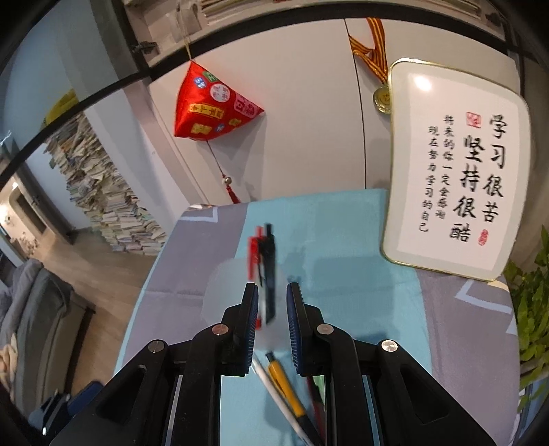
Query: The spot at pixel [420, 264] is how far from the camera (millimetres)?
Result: Estimated at 215 mm.
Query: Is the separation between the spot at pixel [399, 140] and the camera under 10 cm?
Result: no
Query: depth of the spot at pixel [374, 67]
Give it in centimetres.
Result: Looks like 29.4 cm.
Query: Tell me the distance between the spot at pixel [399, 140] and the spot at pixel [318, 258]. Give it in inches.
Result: Approximately 7.0 in.
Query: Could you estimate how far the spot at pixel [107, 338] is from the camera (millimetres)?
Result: About 871 mm from the camera.
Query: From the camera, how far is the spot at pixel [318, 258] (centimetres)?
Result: It's roughly 27.7 cm from the lens.
